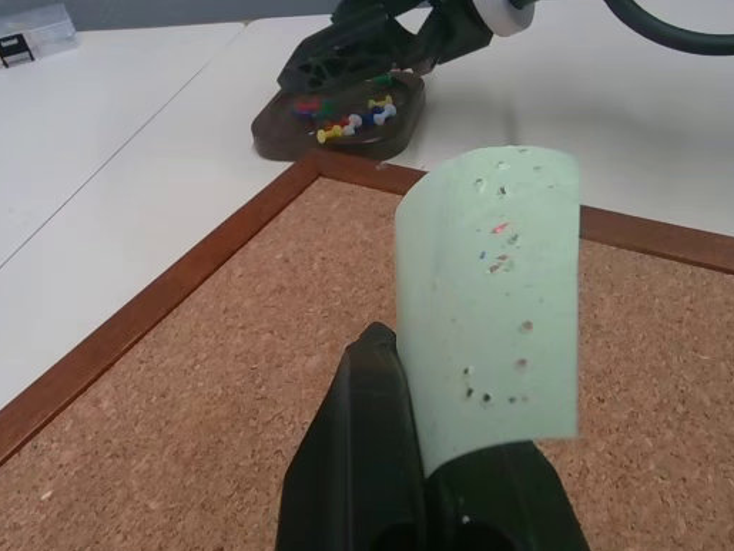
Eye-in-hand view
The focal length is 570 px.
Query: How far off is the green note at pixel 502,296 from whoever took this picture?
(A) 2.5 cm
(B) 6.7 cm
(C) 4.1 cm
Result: (B)
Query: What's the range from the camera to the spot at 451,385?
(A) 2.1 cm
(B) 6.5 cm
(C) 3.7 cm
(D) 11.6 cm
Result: (B)
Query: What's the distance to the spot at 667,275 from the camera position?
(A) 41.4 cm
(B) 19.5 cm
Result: (B)
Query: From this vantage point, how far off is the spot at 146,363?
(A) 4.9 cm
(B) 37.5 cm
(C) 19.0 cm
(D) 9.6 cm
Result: (C)
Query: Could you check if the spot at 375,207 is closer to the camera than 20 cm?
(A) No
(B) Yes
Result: (A)
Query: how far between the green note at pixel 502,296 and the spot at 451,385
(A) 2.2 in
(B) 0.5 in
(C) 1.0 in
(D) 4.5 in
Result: (B)
